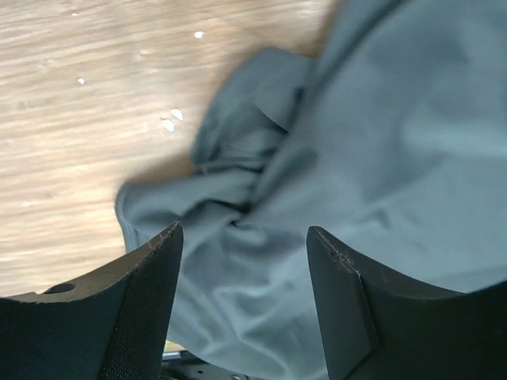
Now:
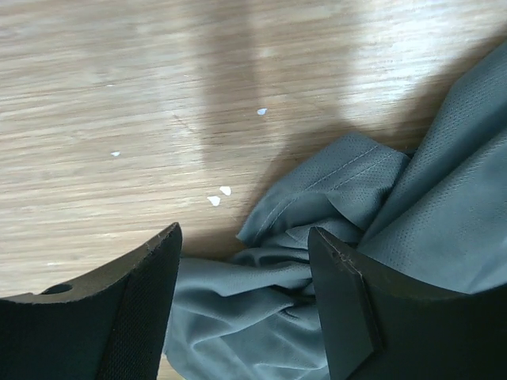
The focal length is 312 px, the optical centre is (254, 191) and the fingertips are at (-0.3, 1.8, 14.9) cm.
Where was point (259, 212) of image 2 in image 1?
[205, 130]
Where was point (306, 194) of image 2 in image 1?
[241, 106]
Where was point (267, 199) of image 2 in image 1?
[211, 117]
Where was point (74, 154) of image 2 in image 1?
[45, 83]
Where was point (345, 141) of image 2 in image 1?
[267, 55]
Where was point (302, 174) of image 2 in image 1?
[237, 90]
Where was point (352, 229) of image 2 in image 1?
[279, 132]
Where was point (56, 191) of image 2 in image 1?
[31, 121]
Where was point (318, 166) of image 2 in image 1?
[249, 81]
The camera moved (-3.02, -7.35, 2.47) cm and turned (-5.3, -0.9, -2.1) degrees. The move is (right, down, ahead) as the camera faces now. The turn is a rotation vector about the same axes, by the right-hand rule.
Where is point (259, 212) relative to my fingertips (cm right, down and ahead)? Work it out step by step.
In image 1: (205, 130)
Lens distortion: small
Corrected for the turn = (205, 130) rotated by (5.3, 0.9, 2.1) degrees = (212, 98)
Parallax in y = 98 - 212 = -114 px
Pixels from centre = 98 - 191 = -93 px
Depth = (focal length × move down - pixels from centre × move ahead) / parallax = (312 × (-7.35) - (-93) × 2.47) / (-114) = (-2293.2 - (-229.71)) / (-114) = -2063.49 / (-114) = 18.1 cm
Right of the camera = (x - centre x) × depth / focal length = (259 - 254) × 18.1 / 312 = 0.3 cm
Down from the camera = (y - centre y) × depth / focal length = (212 - 191) × 18.1 / 312 = 1.2 cm
From the fingertips = (right, down, depth) - fingertips = (0.3, 1.2, 18.1) - (-0.3, 1.8, 14.9) = (0.6, -0.6, 3.2) cm
Between the fingers? no
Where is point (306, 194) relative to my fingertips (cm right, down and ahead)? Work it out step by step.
In image 1: (241, 106)
Lens distortion: small
Corrected for the turn = (241, 106) rotated by (5.3, 0.9, 2.1) degrees = (249, 74)
Parallax in y = 74 - 194 = -120 px
Pixels from centre = 74 - 191 = -117 px
Depth = (focal length × move down - pixels from centre × move ahead) / parallax = (312 × (-7.35) - (-117) × 2.47) / (-120) = (-2293.2 - (-288.99)) / (-120) = -2004.21 / (-120) = 16.7 cm
Right of the camera = (x - centre x) × depth / focal length = (306 - 254) × 16.7 / 312 = 2.8 cm
Down from the camera = (y - centre y) × depth / focal length = (194 - 191) × 16.7 / 312 = 0.2 cm
From the fingertips = (right, down, depth) - fingertips = (2.8, 0.2, 16.7) - (-0.3, 1.8, 14.9) = (3.1, -1.6, 1.8) cm
Between the fingers? no
